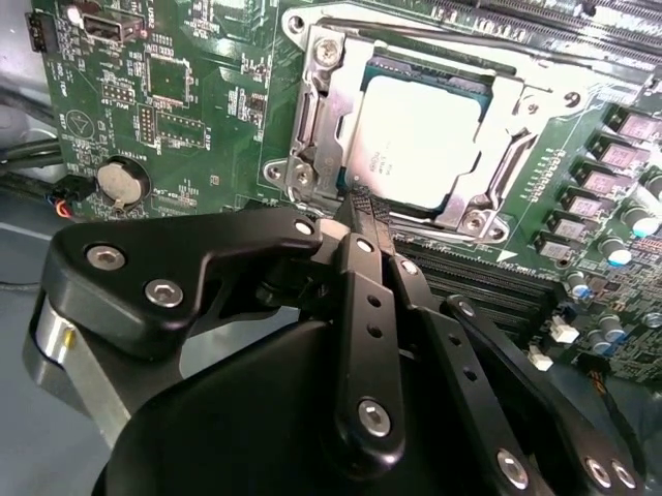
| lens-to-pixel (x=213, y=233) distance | 9 centimetres |
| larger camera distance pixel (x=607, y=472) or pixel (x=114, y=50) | pixel (x=114, y=50) |
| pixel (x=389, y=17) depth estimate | 13 centimetres |
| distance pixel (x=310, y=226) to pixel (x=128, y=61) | 10 centimetres |
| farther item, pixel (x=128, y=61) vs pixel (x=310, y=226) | pixel (x=128, y=61) |
